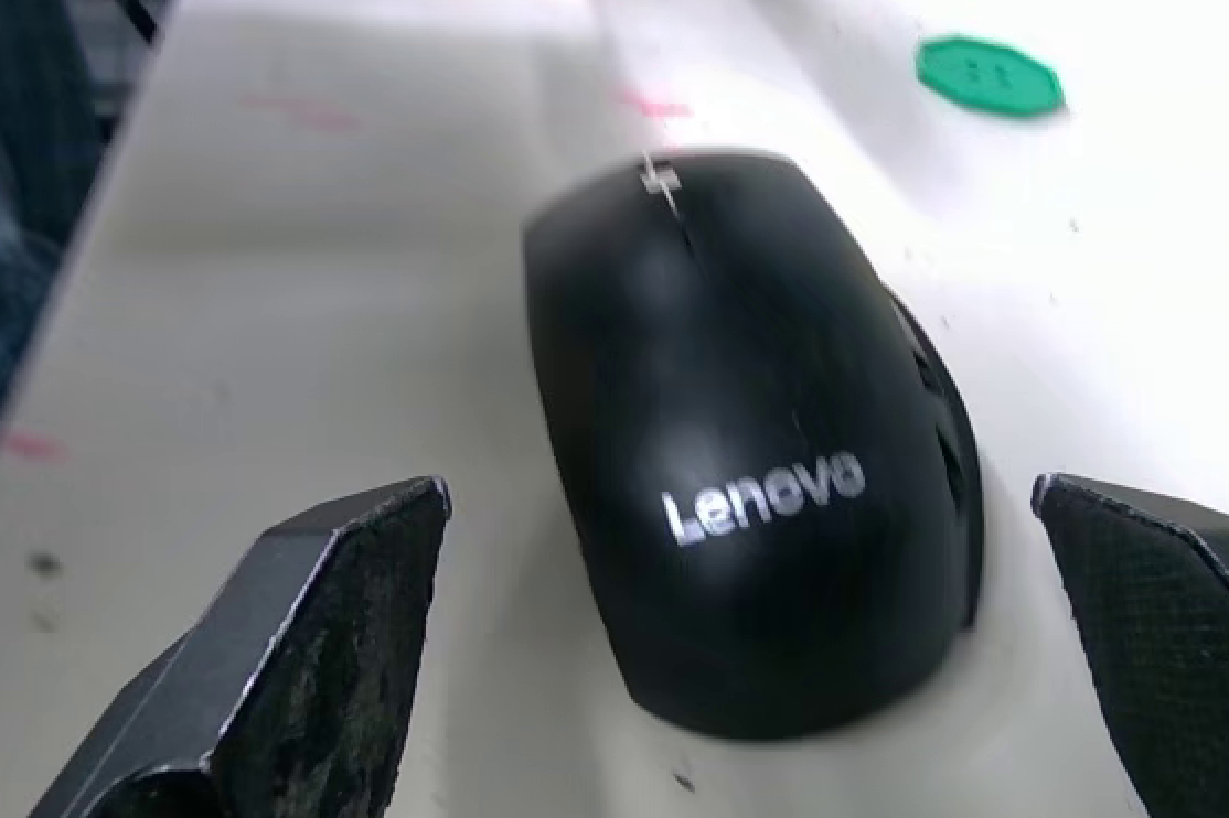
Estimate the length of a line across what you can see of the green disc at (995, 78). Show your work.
Actual span ≈ 4.7 cm
Edge pixels: (916, 61), (1062, 93)
Apparent span = √((1062 - 916)² + (93 - 61)²) = 149 px
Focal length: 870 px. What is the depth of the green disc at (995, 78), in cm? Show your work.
Depth = focal length · actual span / apparent span = 870 · 4.7 / 149 = 27.4 cm
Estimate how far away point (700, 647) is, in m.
0.115
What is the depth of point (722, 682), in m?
0.116
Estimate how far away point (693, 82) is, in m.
0.248
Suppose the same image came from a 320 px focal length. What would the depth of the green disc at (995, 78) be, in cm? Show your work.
Depth = focal length · actual span / apparent span = 320 · 4.7 / 149 = 10.1 cm
